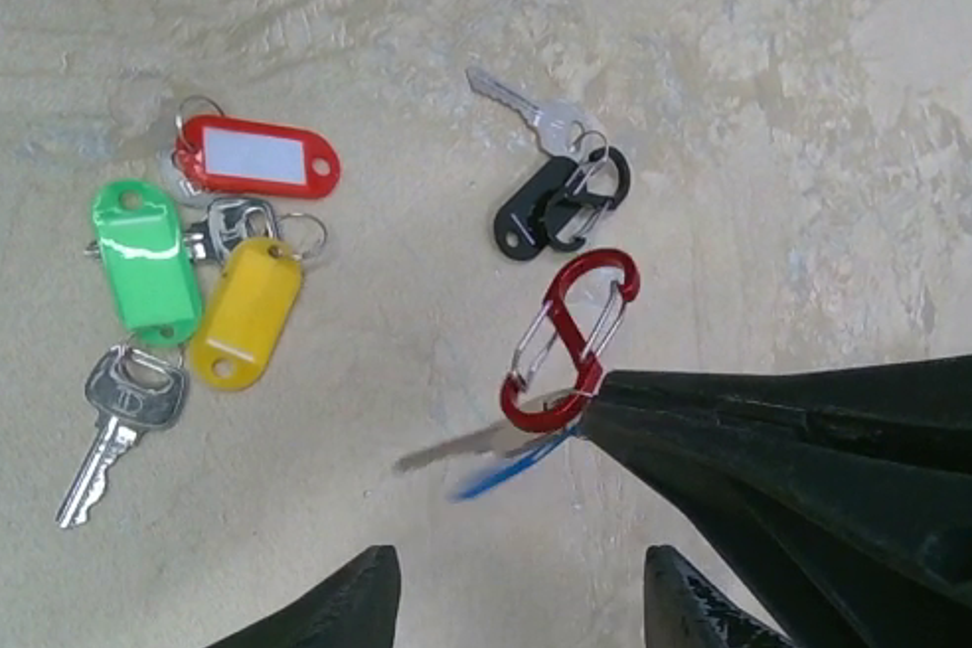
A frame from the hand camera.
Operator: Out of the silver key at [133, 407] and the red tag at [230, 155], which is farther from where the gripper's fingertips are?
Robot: red tag
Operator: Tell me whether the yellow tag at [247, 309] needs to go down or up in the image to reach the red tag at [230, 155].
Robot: up
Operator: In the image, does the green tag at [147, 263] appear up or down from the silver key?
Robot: up
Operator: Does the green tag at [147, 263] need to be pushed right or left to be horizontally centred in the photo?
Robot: right
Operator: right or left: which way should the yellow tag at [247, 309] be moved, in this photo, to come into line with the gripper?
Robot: right
